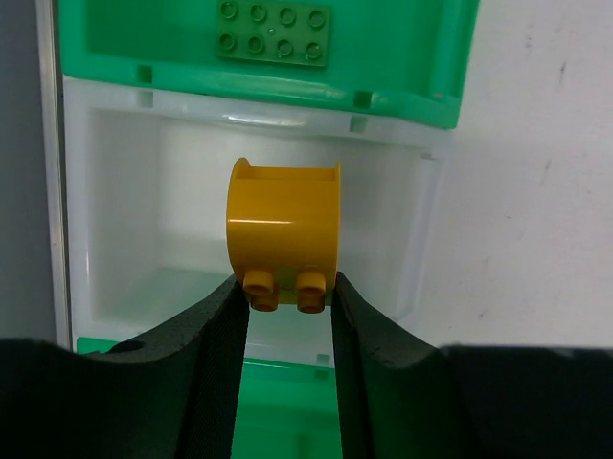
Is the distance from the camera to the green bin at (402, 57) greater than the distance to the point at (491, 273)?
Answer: no
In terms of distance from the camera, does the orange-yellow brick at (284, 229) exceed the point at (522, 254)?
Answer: no
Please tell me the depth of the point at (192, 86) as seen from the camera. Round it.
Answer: about 6 in
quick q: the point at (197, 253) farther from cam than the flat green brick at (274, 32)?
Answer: yes
